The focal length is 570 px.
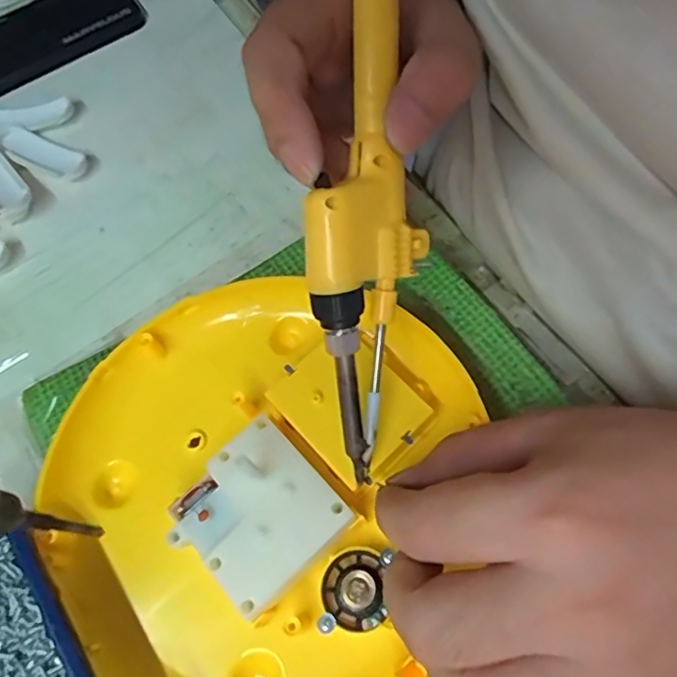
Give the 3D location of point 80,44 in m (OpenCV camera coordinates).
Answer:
(-0.187, -0.214, 0.415)

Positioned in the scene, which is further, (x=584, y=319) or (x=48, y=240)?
(x=48, y=240)

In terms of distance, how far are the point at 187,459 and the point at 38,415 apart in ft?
0.29

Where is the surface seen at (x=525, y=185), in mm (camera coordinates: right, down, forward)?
(88, -72, 260)

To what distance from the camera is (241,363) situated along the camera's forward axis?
277mm

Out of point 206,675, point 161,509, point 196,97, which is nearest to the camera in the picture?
point 206,675

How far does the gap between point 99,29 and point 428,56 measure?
33.1 centimetres

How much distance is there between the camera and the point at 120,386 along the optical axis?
265 mm

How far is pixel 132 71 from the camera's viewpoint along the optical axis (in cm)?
41.5

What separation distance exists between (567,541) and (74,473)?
0.660 feet

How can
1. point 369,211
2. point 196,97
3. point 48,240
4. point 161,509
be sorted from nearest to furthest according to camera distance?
1. point 369,211
2. point 161,509
3. point 48,240
4. point 196,97

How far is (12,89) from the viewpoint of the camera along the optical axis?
0.41 metres

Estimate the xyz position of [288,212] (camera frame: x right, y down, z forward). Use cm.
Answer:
(-2.9, -7.6, 34.0)

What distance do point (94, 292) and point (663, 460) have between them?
298 millimetres

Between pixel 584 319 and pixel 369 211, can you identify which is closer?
pixel 369 211

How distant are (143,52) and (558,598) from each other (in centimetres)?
44.2

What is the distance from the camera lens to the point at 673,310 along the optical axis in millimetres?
231

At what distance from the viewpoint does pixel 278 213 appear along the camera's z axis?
0.34 m

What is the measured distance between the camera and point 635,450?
6.87 inches

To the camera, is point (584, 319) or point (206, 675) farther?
point (584, 319)

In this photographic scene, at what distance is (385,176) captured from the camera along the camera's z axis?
0.653 feet

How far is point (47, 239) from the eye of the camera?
0.35 metres

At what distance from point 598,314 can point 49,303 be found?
0.30 metres
